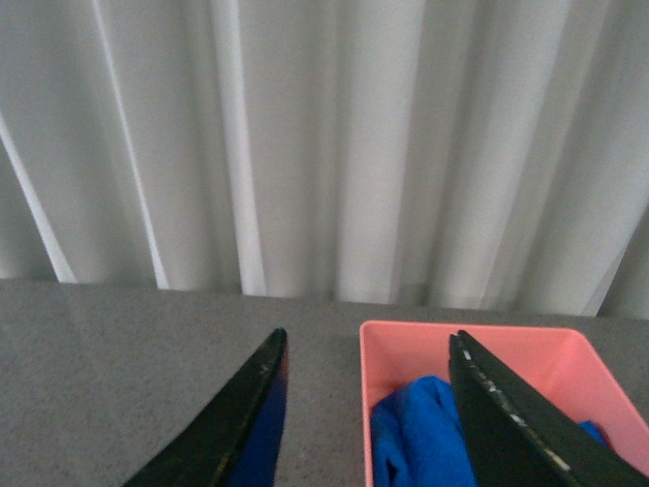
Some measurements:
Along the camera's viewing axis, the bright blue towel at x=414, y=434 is 36.8cm out.
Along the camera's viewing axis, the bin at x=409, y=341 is 46.6cm out.
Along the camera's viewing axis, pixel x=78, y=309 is 62.4cm out.
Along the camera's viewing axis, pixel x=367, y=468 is 30.9cm out.
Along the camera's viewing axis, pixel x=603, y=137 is 50.8cm out.
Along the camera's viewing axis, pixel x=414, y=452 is 35.9cm out.
